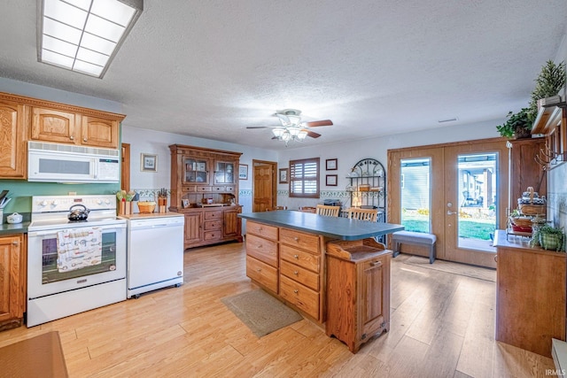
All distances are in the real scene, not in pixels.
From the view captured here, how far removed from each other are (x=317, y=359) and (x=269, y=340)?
45 cm

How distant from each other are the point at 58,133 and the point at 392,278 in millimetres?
4632

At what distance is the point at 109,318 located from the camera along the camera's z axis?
2.48 m

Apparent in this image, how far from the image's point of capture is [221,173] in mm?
5703

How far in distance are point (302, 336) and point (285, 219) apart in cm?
122

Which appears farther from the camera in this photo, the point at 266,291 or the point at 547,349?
the point at 266,291

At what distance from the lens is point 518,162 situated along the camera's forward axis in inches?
111

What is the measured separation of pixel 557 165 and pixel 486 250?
101 inches

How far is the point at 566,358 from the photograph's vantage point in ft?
5.48

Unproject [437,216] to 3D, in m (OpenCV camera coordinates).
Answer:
(2.88, 0.52, 4.58)

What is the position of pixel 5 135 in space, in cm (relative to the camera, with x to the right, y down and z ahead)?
(-279, -53, 245)

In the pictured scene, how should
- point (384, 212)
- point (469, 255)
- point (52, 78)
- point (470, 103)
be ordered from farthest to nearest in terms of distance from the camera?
point (384, 212), point (469, 255), point (470, 103), point (52, 78)

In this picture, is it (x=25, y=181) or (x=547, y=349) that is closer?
(x=547, y=349)

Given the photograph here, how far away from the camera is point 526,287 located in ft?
6.61

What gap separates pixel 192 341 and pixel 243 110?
9.44 feet

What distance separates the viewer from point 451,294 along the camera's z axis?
3.07m

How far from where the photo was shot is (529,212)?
227cm

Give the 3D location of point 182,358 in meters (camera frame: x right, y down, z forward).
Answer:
(-0.80, 1.33, 1.92)

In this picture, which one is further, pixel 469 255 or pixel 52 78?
pixel 469 255

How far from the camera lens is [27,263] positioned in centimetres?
231

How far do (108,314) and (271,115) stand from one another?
3215mm

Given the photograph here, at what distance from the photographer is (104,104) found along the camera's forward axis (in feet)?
10.6

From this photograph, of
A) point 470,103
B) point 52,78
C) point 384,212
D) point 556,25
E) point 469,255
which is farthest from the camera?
point 384,212
